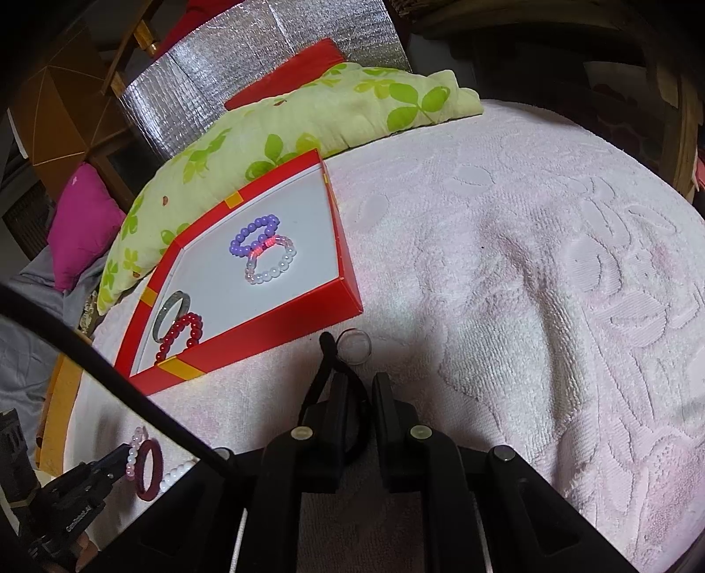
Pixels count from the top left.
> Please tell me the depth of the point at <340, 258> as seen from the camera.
That's 14 cm.
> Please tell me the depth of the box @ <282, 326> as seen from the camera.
That's 15 cm.
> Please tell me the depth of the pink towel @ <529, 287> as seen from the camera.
That's 12 cm.
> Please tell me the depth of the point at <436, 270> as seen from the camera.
That's 16 cm.
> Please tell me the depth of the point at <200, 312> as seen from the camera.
That's 22 cm.
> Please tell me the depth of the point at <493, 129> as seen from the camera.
That's 26 cm.
